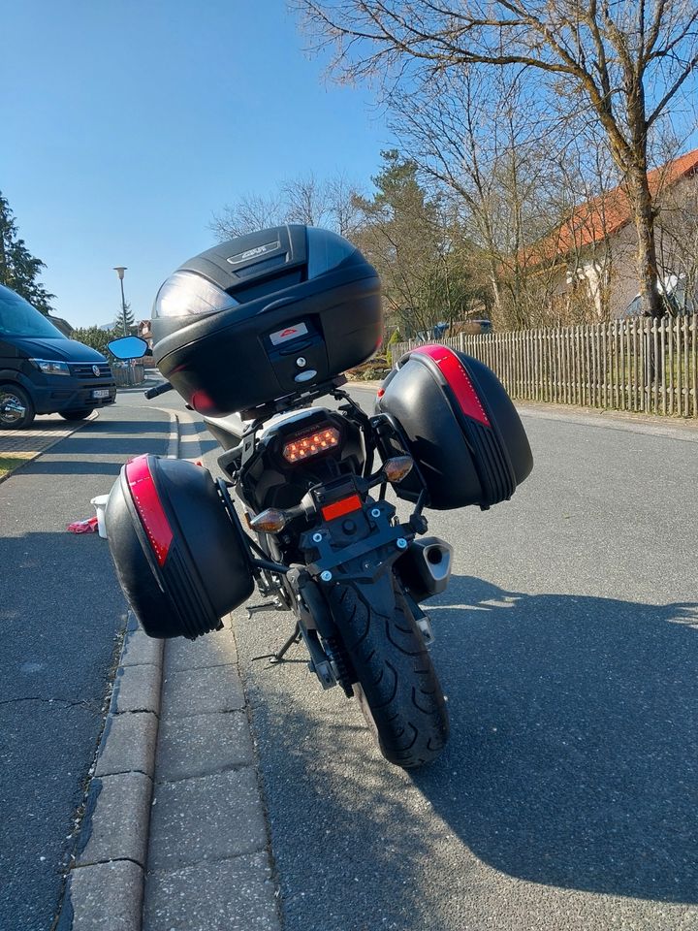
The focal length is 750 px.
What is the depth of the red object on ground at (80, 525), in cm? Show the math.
Edge pixels: (67, 531), (97, 524)
True size ≈ 23.5 cm
Size in the image = √((97 − 67)² + (531 − 524)²) = 31 px
Distance from the camera = focal length × true size / size in the image = 750 × 23.5 / 31 = 568.5 cm
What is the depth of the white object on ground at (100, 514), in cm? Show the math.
Edge pixels: (104, 494), (102, 539)
True size ≈ 17.7 cm
Size in the image = √((104 − 102)² + (539 − 494)²) = 45 px
Distance from the camera = focal length × true size / size in the image = 750 × 17.7 / 45 = 295.0 cm
